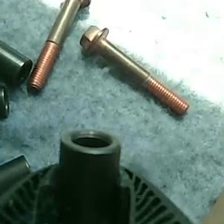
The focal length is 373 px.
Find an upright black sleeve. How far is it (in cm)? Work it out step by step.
Location: (90, 154)
Edge pixels: (55, 193), (118, 193)
Size in the image = 118 - 55 = 63 px
Actual size ≈ 2.0 cm
Depth = focal length · actual size / size in the image = 373 · 2.0 / 63 = 11.8 cm
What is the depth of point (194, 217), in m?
0.200
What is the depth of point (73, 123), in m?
0.212
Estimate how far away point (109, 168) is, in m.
0.116
